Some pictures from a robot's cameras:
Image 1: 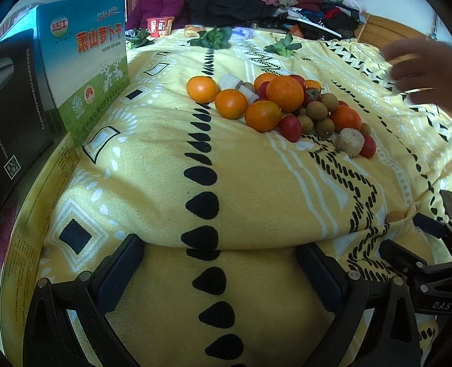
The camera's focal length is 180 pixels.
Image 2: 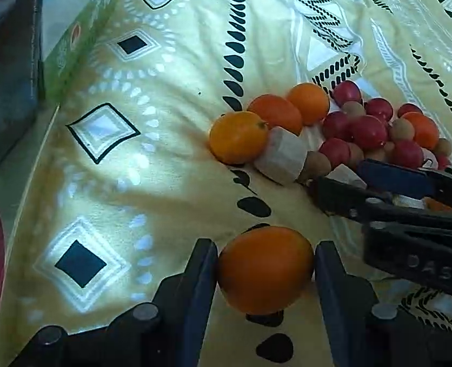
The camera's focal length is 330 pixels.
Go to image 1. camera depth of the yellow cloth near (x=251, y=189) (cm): 10.5
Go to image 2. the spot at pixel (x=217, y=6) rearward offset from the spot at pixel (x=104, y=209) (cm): 15.9
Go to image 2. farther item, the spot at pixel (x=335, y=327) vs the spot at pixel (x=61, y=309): spot at pixel (x=61, y=309)
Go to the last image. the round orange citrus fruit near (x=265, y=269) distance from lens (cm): 10.5
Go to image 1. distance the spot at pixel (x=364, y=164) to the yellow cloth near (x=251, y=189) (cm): 15.7
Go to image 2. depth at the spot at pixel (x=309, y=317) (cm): 15.6
